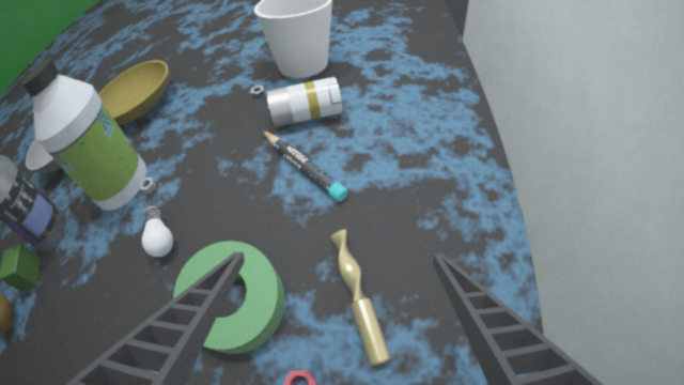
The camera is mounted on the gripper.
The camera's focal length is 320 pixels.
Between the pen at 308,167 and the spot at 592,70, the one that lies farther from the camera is the spot at 592,70.
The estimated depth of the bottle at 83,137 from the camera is 19cm.
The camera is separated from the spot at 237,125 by 29cm.
